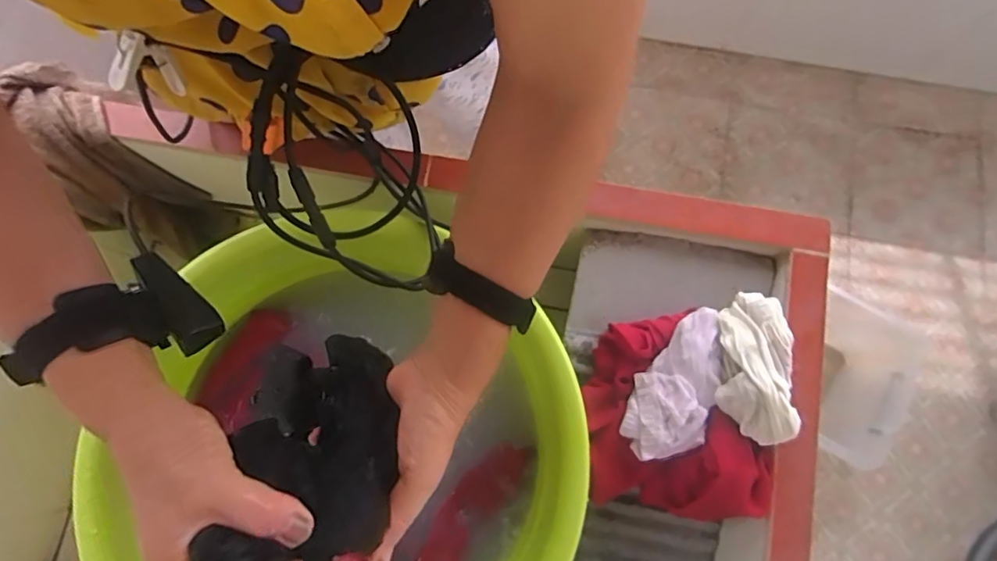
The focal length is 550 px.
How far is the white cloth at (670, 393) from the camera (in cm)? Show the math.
Endpoints: (700, 307), (656, 460)
Physical size: about 13.9 cm
Size in pixels = sqrt((700 - 656)^2 + (460 - 307)^2) = 159 px
Depth = focal length * physical size / size in pixels = 550 * 13.9 / 159 = 48.1 cm
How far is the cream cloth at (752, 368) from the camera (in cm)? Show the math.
Endpoints: (749, 292), (761, 445)
Physical size: about 12.8 cm
Size in pixels = sqrt((761 - 749)^2 + (445 - 292)^2) = 153 px
Depth = focal length * physical size / size in pixels = 550 * 12.8 / 153 = 46.0 cm
